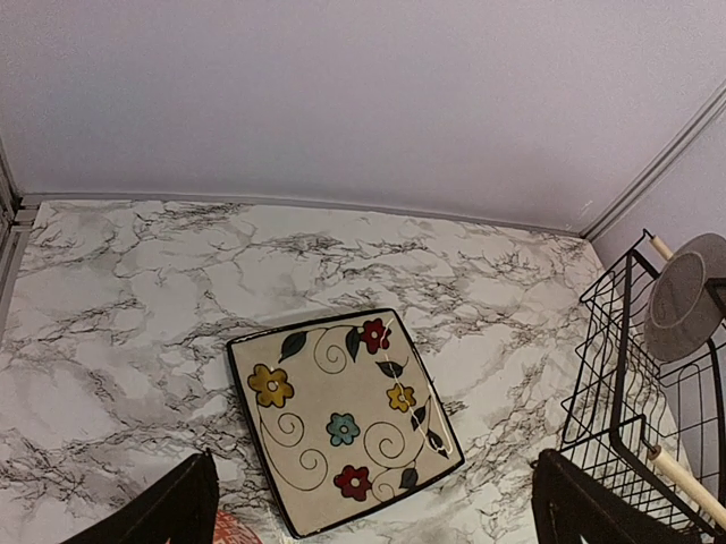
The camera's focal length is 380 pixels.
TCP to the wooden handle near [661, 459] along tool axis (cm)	11.1
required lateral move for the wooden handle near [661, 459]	right
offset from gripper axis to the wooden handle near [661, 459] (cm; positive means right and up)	(28.3, -18.5)
